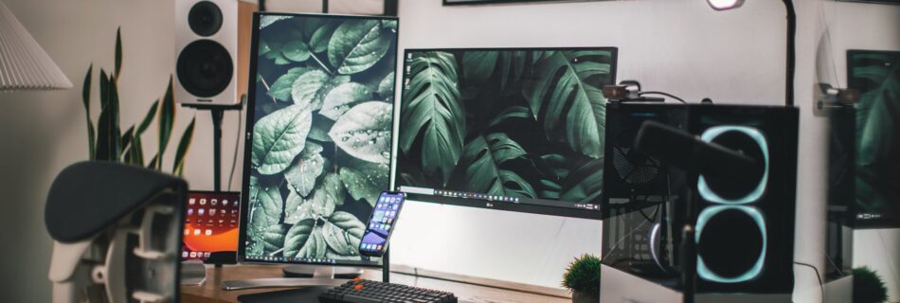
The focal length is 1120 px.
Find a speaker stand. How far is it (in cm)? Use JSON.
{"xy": [217, 136], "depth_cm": 258.2}
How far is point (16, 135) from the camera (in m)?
2.828
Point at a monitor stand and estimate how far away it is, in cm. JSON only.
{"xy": [297, 277], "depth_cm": 233.5}
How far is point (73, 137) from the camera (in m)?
2.887
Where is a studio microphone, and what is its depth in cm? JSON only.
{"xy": [694, 152], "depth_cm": 160.5}
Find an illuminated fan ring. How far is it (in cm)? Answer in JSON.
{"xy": [765, 160], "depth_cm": 176.0}
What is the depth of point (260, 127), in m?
2.377
